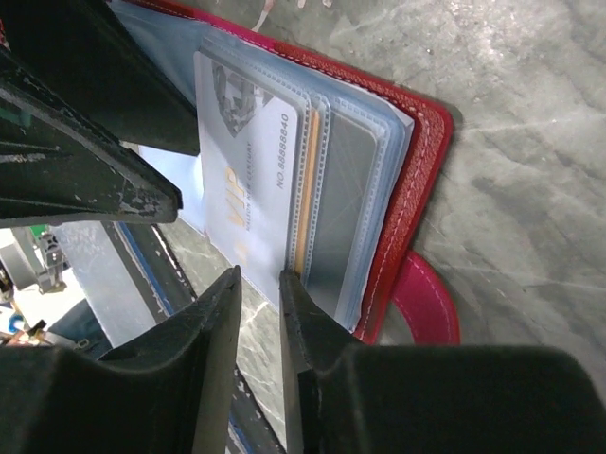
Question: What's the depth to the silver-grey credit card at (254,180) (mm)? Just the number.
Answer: 136

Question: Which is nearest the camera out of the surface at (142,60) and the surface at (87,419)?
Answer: surface at (87,419)

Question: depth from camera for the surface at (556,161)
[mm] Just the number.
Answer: 83

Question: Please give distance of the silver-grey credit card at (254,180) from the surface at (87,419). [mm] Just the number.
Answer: 107

